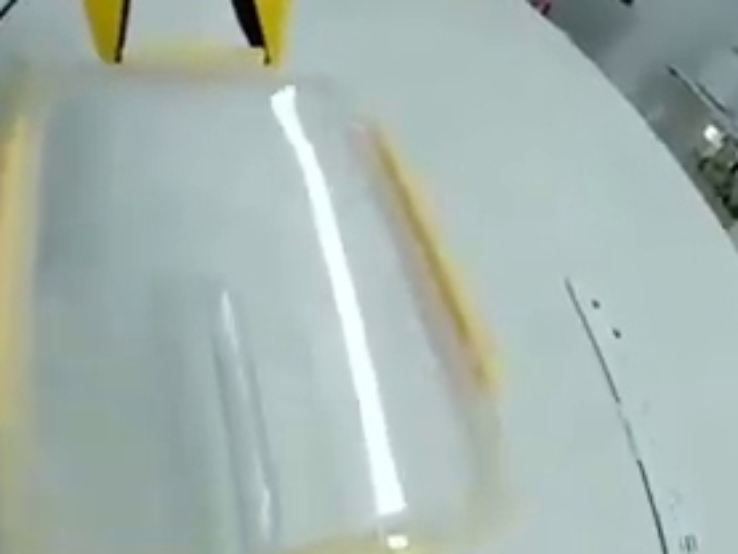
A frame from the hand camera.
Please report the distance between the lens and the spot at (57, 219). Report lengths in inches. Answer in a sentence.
Relative to the camera, the spot at (57, 219) sits at a depth of 12.4in.
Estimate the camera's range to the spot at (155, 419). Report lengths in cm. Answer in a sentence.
From the viewpoint of this photo, the spot at (155, 419) is 25.6cm away.
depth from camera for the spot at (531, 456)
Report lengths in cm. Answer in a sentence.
In camera coordinates, the spot at (531, 456) has a depth of 35.9cm.
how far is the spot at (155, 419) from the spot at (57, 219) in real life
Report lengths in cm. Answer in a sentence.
The spot at (57, 219) and the spot at (155, 419) are 15.5cm apart.
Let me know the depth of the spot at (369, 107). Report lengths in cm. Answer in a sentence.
The spot at (369, 107) sits 56.2cm from the camera.
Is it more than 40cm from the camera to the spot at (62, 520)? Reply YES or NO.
NO
